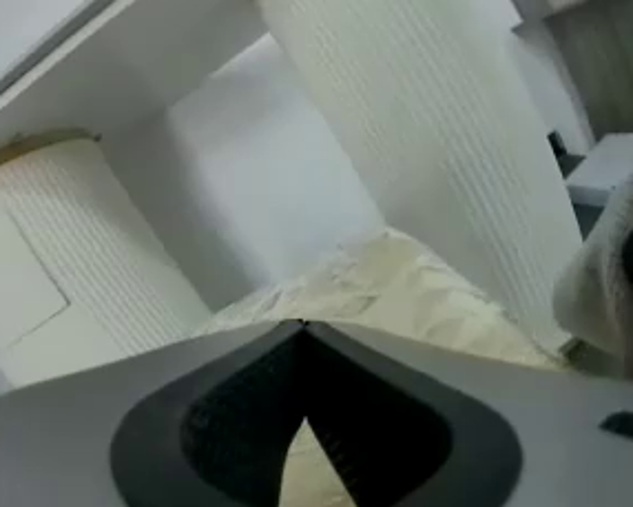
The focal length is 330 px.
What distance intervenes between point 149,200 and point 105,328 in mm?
478

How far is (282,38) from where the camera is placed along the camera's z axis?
0.382 metres

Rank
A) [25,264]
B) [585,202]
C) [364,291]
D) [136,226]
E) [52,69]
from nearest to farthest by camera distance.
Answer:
[364,291] → [52,69] → [25,264] → [136,226] → [585,202]

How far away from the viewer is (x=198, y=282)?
37.53 inches

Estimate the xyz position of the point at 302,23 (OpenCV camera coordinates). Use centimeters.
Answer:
(-1.6, -27.4, 33.7)

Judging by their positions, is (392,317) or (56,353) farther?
(56,353)

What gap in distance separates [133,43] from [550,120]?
1.135 m

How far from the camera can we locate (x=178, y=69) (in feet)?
1.792

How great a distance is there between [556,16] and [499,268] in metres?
0.814

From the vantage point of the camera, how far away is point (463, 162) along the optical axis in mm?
373

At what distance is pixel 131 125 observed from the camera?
2.360 ft

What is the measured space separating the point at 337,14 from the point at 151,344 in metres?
0.558

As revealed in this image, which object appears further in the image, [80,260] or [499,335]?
[80,260]

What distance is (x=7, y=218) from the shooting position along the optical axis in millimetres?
385

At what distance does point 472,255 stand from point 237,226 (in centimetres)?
63.2

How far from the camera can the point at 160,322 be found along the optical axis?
553 mm

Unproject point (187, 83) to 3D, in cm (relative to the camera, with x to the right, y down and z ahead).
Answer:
(-30.0, -37.8, 65.9)

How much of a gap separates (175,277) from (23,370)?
0.321m

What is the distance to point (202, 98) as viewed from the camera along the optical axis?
30.04 inches

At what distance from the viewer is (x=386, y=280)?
189 millimetres

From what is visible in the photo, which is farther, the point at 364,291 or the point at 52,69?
the point at 52,69

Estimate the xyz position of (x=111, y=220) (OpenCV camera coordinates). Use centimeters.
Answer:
(-35.0, -4.2, 52.2)

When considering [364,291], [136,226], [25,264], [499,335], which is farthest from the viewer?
[136,226]
